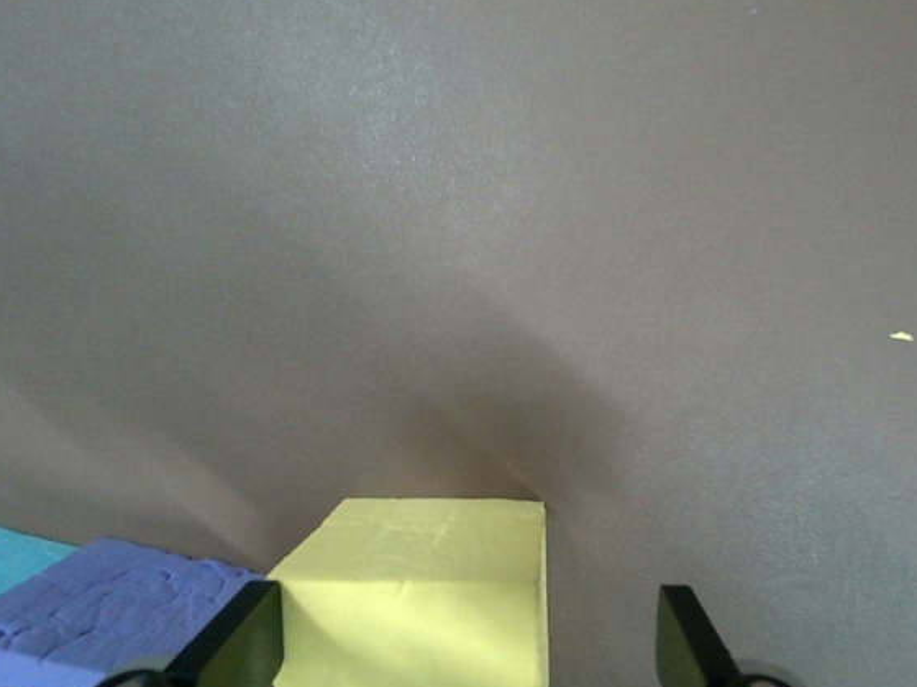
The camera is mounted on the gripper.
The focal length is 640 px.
Claim one: the purple block at (118, 607) sits left of the yellow block at (417, 596). Claim two: the purple block at (118, 607) sits right of the yellow block at (417, 596). Which claim is true, the second claim or the first claim?
the first claim
To crop the purple block at (118, 607) out of this picture while leaving the yellow block at (417, 596) in, which edge, left or right, should the crop come from?
left
